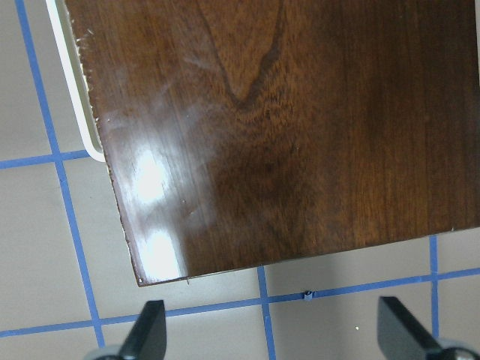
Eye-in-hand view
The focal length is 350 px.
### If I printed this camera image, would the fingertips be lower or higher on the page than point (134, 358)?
higher

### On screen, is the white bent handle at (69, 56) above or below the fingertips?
above

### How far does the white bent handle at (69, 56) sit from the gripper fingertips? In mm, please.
248 millimeters

